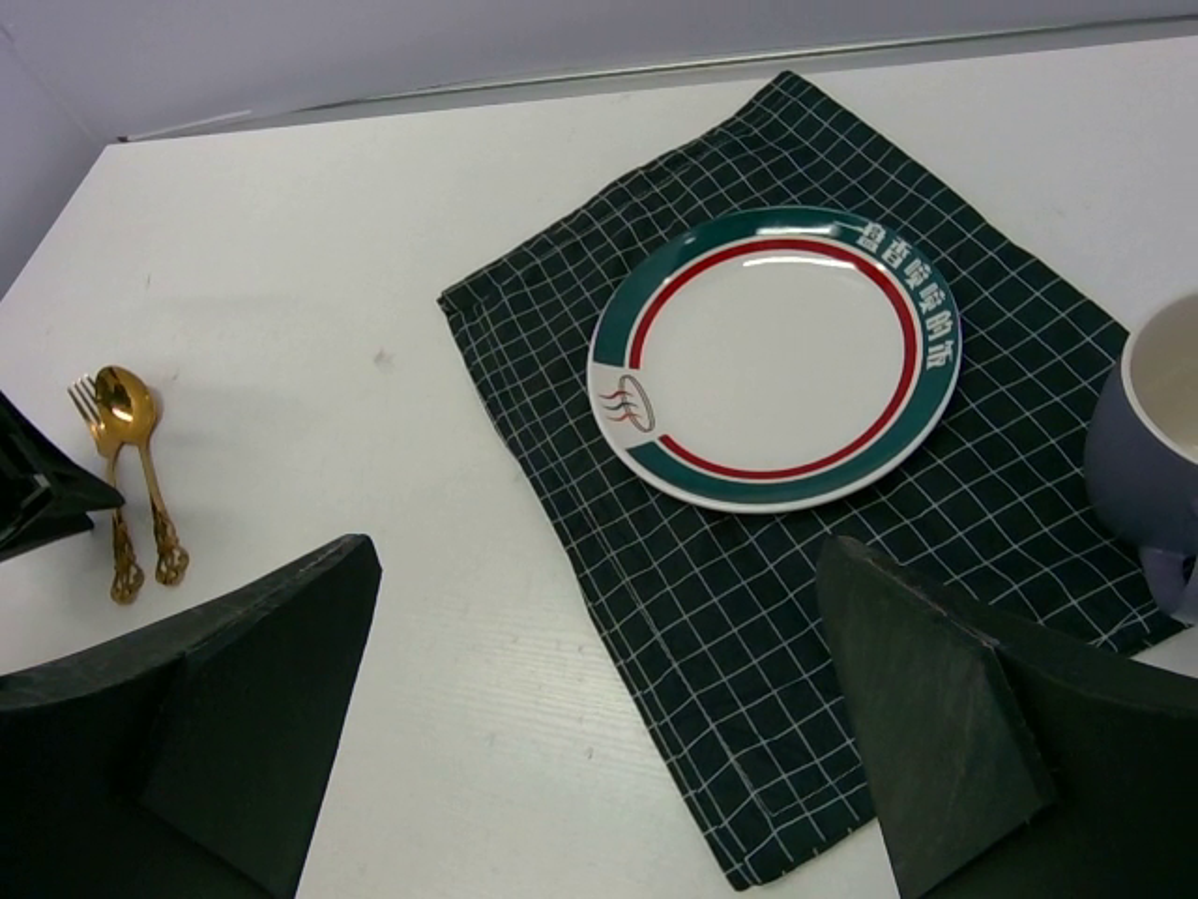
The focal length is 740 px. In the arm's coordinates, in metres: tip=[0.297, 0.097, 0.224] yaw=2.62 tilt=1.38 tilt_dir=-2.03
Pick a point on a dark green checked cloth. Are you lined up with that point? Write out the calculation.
Dark green checked cloth: pixel (749, 637)
Going straight down, the gripper lands at: (740, 724)
Gap right in the image ~ 0.008 m
Gap up in the image ~ 0.039 m
Image right, in the arm's axes = (cos(yaw), sin(yaw)) = (cos(2.62), sin(2.62)) = (-0.867, 0.498)
Image up, in the arm's axes = (-sin(yaw), cos(yaw)) = (-0.498, -0.867)
Move = gap right * image right + gap up * image up = 0.008 * (-0.867, 0.498) + 0.039 * (-0.498, -0.867) = (-0.026, -0.030) m
New position = tip + move = (0.297, 0.097) + (-0.026, -0.030) = (0.271, 0.067) m
Length of the move = sqrt((-0.026)**2 + (-0.030)**2) = 0.040 m
Lined up (within 0.02 m)? 0.040 >= 0.02, so no
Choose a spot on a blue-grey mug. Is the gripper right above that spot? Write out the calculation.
Blue-grey mug: pixel (1152, 450)
Going straight down, the gripper lands at: (740, 724)
Gap right in the image ~ 0.160 m
Gap up in the image ~ 0.068 m
Image right, in the arm's axes = (cos(yaw), sin(yaw)) = (cos(2.62), sin(2.62)) = (-0.867, 0.498)
Image up, in the arm's axes = (-sin(yaw), cos(yaw)) = (-0.498, -0.867)
Move = gap right * image right + gap up * image up = 0.160 * (-0.867, 0.498) + 0.068 * (-0.498, -0.867) = (-0.173, 0.021) m
New position = tip + move = (0.297, 0.097) + (-0.173, 0.021) = (0.124, 0.118) m
Length of the move = sqrt((-0.173)**2 + 0.021**2) = 0.174 m
Lined up (within 0.02 m)? 0.174 >= 0.02, so no
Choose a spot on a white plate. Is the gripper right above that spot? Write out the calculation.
White plate: pixel (777, 356)
Going straight down, the gripper lands at: (740, 724)
Gap right in the image ~ 0.040 m
Gap up in the image ~ 0.194 m
Image right, in the arm's axes = (cos(yaw), sin(yaw)) = (cos(2.62), sin(2.62)) = (-0.867, 0.498)
Image up, in the arm's axes = (-sin(yaw), cos(yaw)) = (-0.498, -0.867)
Move = gap right * image right + gap up * image up = 0.040 * (-0.867, 0.498) + 0.194 * (-0.498, -0.867) = (-0.131, -0.148) m
New position = tip + move = (0.297, 0.097) + (-0.131, -0.148) = (0.166, -0.051) m
Length of the move = sqrt((-0.131)**2 + (-0.148)**2) = 0.198 m
Lined up (within 0.02 m)? 0.198 >= 0.02, so no
